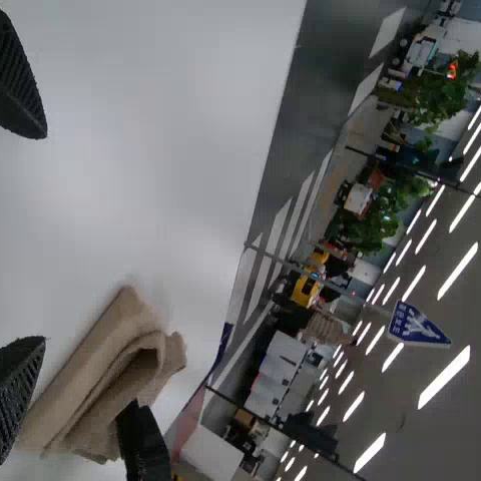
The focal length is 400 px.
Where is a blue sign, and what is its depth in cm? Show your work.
Position in the image: (419, 325)
Edge pixels: (391, 317), (449, 340)
Span in the image = sqrt((449 - 391)**2 + (340 - 317)**2) = 62 px
Physical span ~ 50.3 cm
Depth = focal length * physical span / span in the image = 400 * 50.3 / 62 = 324.5 cm
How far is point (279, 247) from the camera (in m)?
5.849
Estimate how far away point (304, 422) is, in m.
5.430
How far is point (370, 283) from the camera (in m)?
10.178
